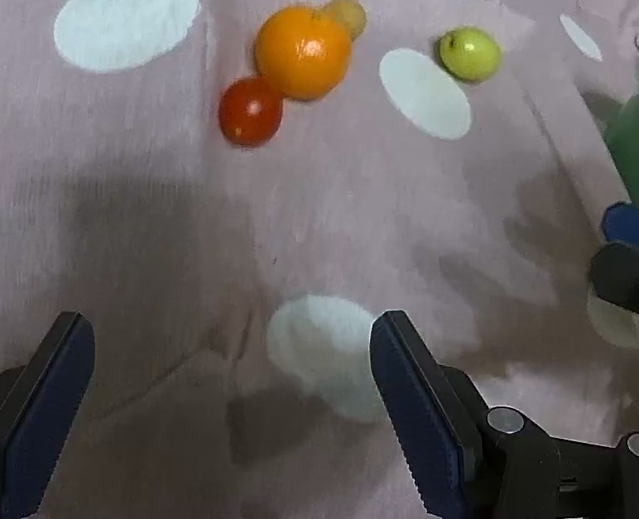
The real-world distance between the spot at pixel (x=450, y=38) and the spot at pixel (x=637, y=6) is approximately 49.9 centimetres.
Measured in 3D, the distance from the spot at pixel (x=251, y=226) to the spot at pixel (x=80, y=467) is 11.2 centimetres.
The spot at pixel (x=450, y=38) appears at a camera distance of 30.0 centimetres.
